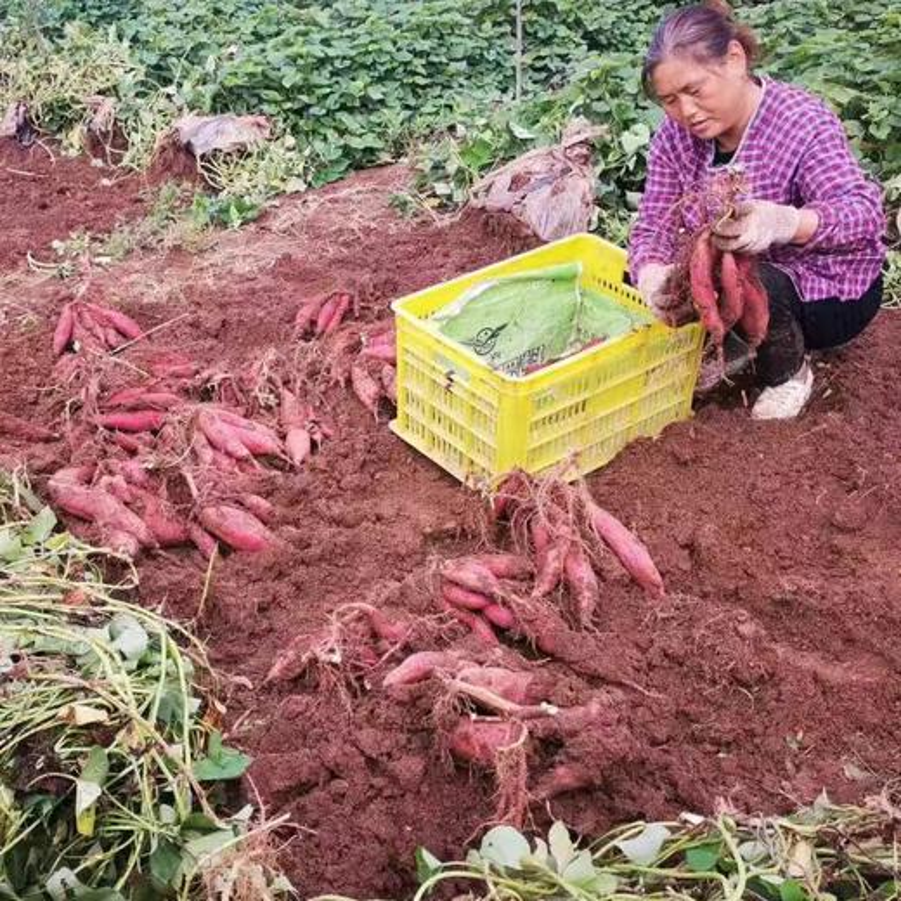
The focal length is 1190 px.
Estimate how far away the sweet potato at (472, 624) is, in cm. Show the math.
Edge pixels: (446, 603), (496, 646)
Physical size ≈ 16.2 cm
Apparent size = sqrt((496 - 446)^2 + (646 - 603)^2) = 66 px
Depth = focal length * physical size / apparent size = 1190 * 16.2 / 66 = 292.1 cm
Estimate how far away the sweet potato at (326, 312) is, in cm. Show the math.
Edge pixels: (336, 292), (315, 336)
Physical size ≈ 18.4 cm
Apparent size = sqrt((336 - 315)^2 + (336 - 292)^2) = 49 px
Depth = focal length * physical size / apparent size = 1190 * 18.4 / 49 = 446.9 cm
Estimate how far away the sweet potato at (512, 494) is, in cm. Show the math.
Edge pixels: (525, 474), (493, 513)
Physical size ≈ 13.8 cm
Apparent size = sqrt((525 - 493)^2 + (513 - 474)^2) = 50 px
Depth = focal length * physical size / apparent size = 1190 * 13.8 / 50 = 328.4 cm
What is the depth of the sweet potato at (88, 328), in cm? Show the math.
Edge pixels: (75, 303), (105, 349)
Physical size ≈ 20.5 cm
Apparent size = sqrt((105 - 75)^2 + (349 - 303)^2) = 55 px
Depth = focal length * physical size / apparent size = 1190 * 20.5 / 55 = 443.5 cm
